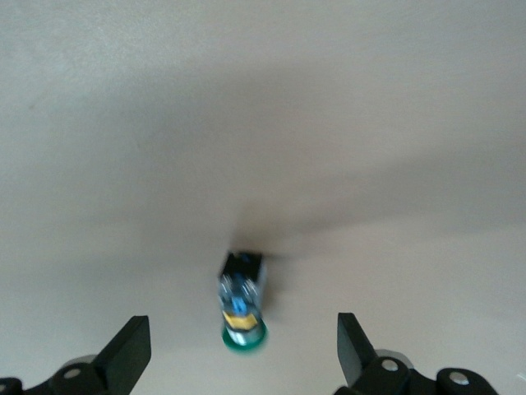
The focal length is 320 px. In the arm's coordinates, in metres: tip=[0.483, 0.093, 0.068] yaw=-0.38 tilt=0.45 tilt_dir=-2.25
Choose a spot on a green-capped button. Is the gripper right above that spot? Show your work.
Green-capped button: at (242, 300)
Going straight down, the gripper lands at: (265, 232)
Offset right in the picture: about -0.012 m
Offset up in the picture: about -0.033 m
Picture right, in the arm's axes = (cos(yaw), sin(yaw)) = (cos(-0.38), sin(-0.38)) = (0.929, -0.371)
Picture up, in the arm's axes = (-sin(yaw), cos(yaw)) = (0.371, 0.929)
Move = offset right * picture right + offset up * picture up = -0.012 * (0.929, -0.371) + (-0.033) * (0.371, 0.929) = (-0.023, -0.026) m
Goal = tip + move = (0.483, 0.093) + (-0.023, -0.026) = (0.460, 0.067) m
Distance to move = sqrt((-0.023)^2 + (-0.026)^2) = 0.035 m
Lined up (within 0.02 m)? 0.035 >= 0.02, so no
